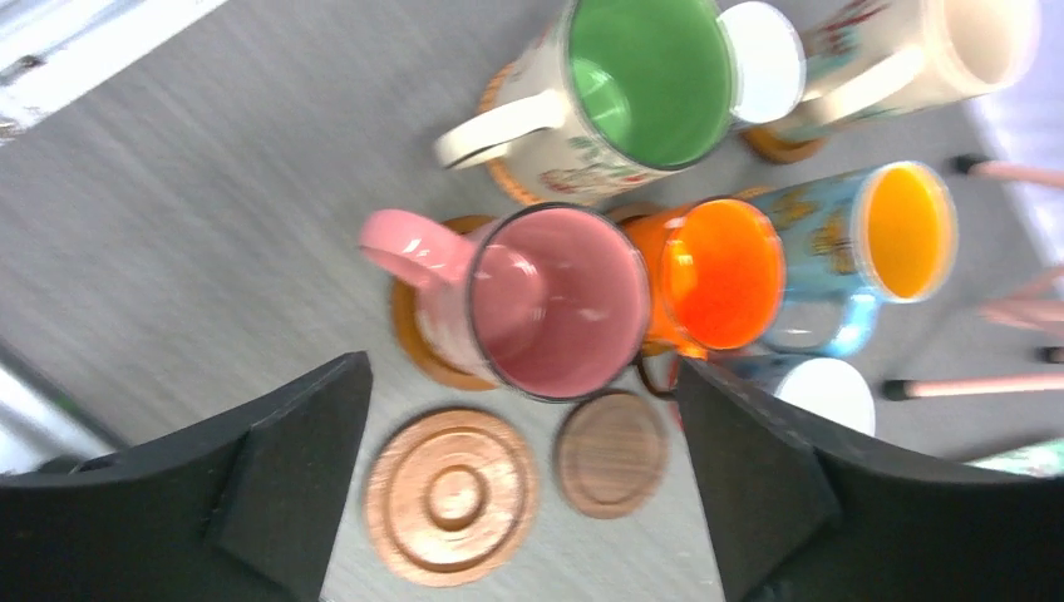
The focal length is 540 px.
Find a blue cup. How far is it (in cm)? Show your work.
Location: (885, 247)
Edge pixels: (849, 172), (865, 344)
Apparent size = √((865 − 849)² + (344 − 172)²) = 173 px
True size ≈ 10.5 cm
Depth = focal length × true size / apparent size = 540 × 10.5 / 173 = 32.8 cm
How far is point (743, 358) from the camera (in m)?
0.360
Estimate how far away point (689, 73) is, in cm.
29.6
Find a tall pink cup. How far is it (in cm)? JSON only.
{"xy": [533, 295], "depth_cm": 33.3}
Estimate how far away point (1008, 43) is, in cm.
32.8
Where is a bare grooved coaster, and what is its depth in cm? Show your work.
Location: (452, 489)
Edge pixels: (365, 497), (536, 497)
Apparent size = 536 − 365 = 171 px
True size ≈ 10.8 cm
Depth = focal length × true size / apparent size = 540 × 10.8 / 171 = 34.1 cm
